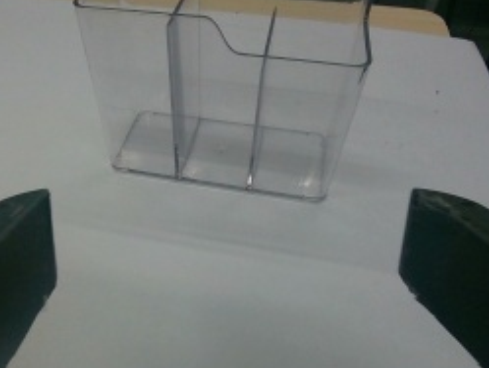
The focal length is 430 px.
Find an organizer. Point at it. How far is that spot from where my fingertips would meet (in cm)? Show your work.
Where the fingertips would meet: at (221, 217), depth ≈ 11.2 cm
Organizer: at (270, 75), depth ≈ 18.5 cm
Ahead = object depth - fingertip depth = 18.5 - 11.2 = 7.3 cm
Right of the fingertips ≈ 2.7 cm
Down from the fingertips ≈ -5.6 cm
Straight-line distance = sqrt(ahead^2 + right^2 + down^2) = sqrt(7.3^2 + 2.7^2 + (-5.6)^2) = 9.6 cm
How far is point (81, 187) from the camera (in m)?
0.250
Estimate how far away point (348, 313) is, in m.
0.196
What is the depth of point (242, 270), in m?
0.212
